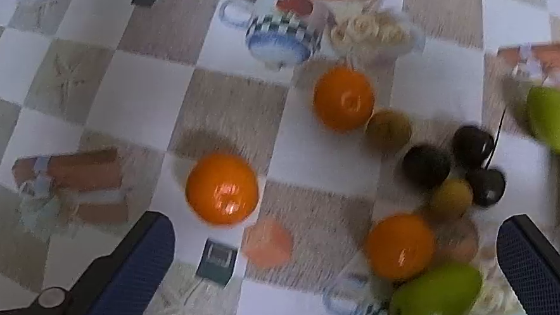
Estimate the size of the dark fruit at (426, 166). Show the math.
Real size: about 2.8 cm
Edge pixels: (404, 155), (446, 176)
Apparent size = sqrt((446 - 404)^2 + (176 - 155)^2) = 47 px
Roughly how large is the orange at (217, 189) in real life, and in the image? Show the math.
Real size: about 3.9 cm
Edge pixels: (185, 189), (258, 189)
Apparent size = 258 - 185 = 73 px
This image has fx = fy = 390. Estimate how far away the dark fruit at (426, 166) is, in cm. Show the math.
Distance = focal length * real size / apparent size = 390 * 2.8 / 47 = 23.2 cm
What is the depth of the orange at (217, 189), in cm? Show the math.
Distance = focal length * real size / apparent size = 390 * 3.9 / 73 = 20.8 cm
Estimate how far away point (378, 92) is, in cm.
25.9
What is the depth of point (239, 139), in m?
0.238
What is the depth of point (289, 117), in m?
0.247
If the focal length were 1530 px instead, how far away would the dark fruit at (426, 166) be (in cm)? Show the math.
Distance = focal length * real size / apparent size = 1530 * 2.8 / 47 = 91.1 cm
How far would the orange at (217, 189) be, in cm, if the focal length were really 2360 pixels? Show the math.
Distance = focal length * real size / apparent size = 2360 * 3.9 / 73 = 126.1 cm
